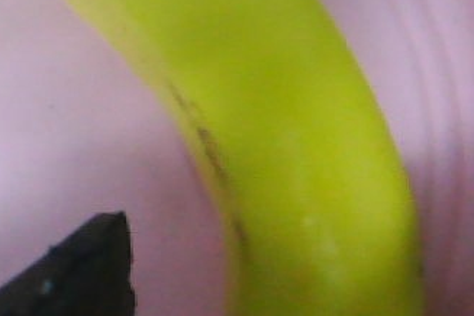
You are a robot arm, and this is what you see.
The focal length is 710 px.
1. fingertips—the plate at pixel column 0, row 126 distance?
Around 7.8 cm.
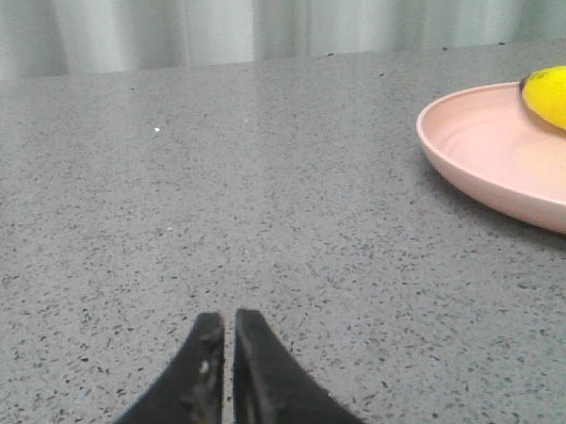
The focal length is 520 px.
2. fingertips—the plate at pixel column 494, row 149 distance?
Around 29.4 cm.
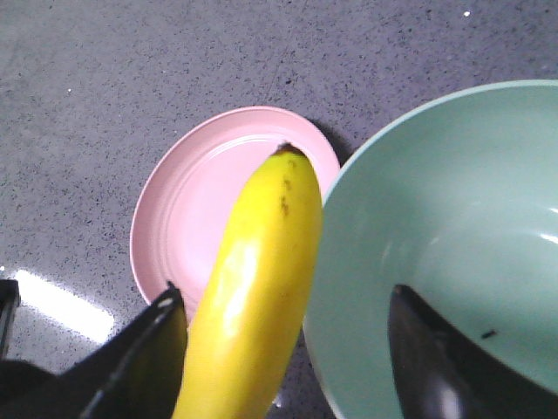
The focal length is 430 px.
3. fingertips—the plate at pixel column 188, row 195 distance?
Around 29.3 cm.
